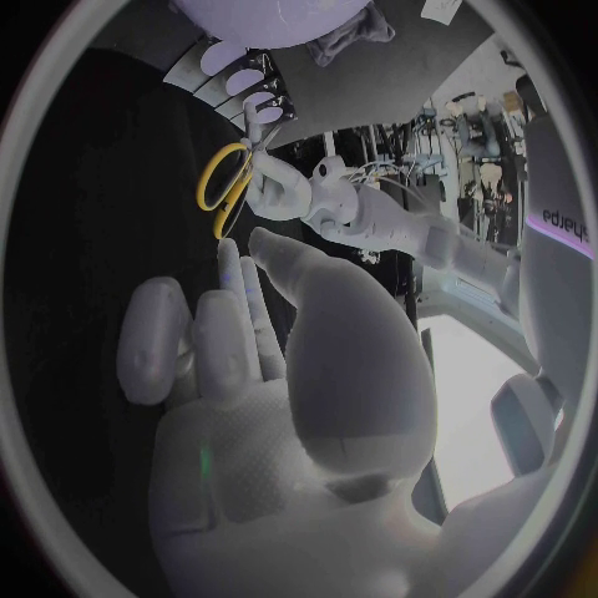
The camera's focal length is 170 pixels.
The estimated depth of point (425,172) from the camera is 1117 millimeters.
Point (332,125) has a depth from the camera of 460 millimeters.
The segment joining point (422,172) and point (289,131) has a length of 1464 millimeters.
